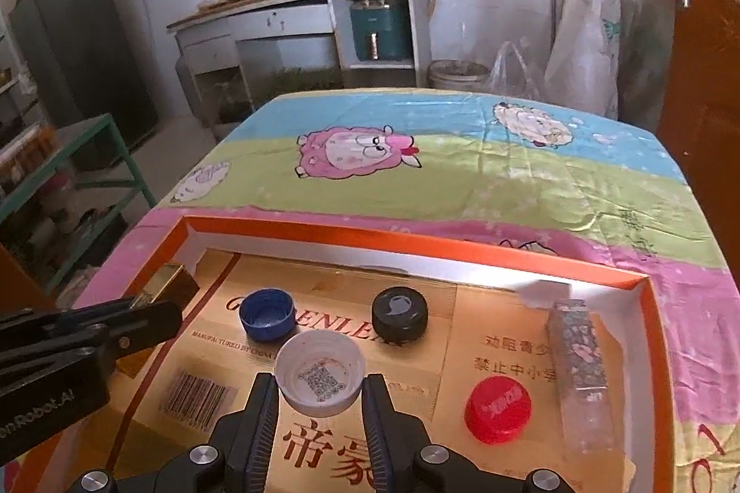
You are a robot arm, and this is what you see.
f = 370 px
Q: The cartoon-sheep cloth @ (448,178) is fixed in place; which horizontal direction should the blue cap @ (266,315) be shifted to reach it?
a. left
b. right
A: b.
Q: Does the red cap @ (496,408) have to shift right or left so it's in the horizontal middle of the photo?
a. right
b. left
A: b.
Q: Pretend the robot grabs the gold case @ (170,282) and brings it to the black cap @ (399,315). Does the gripper carry it left or right in the frame?
a. left
b. right
A: b.
Q: If the cartoon-sheep cloth @ (448,178) were picked up and set down at the white bottle cap @ (319,370), which way would it have moved across the image: left or right?
a. right
b. left
A: b.
Q: To get the white bottle cap @ (319,370) over to the black cap @ (399,315), would it have to move closer to the camera or farther from the camera?
a. closer
b. farther
A: b.
Q: To get the cartoon-sheep cloth @ (448,178) over to the gold case @ (170,282), would it have to move closer to the camera or farther from the camera?
a. farther
b. closer
A: b.
